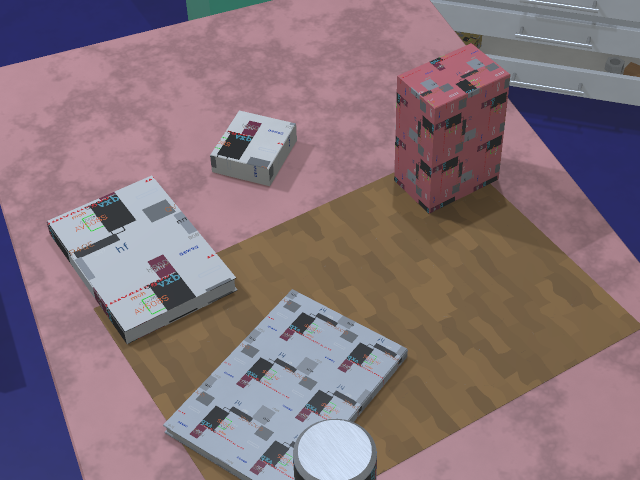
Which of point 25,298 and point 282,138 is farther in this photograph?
point 25,298

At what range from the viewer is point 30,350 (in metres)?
2.377

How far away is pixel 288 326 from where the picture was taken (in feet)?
3.860

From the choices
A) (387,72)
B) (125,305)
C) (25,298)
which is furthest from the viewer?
(25,298)

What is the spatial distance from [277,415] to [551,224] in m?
0.380

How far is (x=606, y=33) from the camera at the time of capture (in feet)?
8.663

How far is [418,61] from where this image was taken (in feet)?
4.866

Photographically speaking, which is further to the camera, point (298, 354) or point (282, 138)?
point (282, 138)

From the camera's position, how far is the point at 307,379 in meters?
1.131

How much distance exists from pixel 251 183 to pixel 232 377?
0.280 meters

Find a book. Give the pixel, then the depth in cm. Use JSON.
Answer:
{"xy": [141, 258], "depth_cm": 123.5}

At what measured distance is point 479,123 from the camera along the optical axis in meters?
1.247

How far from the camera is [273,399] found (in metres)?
1.116

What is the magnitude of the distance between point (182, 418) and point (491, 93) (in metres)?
0.451

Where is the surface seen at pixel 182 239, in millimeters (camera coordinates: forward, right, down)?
(1252, -143, -1)

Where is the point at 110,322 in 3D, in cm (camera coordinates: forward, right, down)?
(120.1, -20.9, 8.2)

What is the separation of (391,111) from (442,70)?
0.192 meters

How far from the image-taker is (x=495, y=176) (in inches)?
52.12
